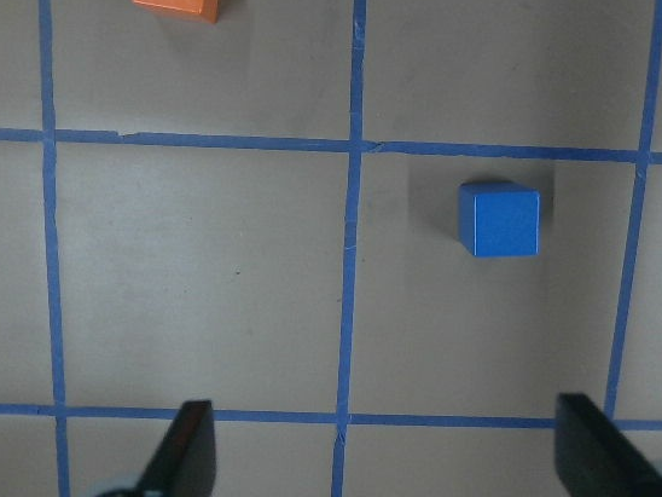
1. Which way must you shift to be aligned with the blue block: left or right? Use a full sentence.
To reach the blue block, the hand has to go right.
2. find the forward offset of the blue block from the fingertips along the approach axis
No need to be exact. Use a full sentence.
The approach-axis offset between the TCP and the blue block is 26 centimetres.
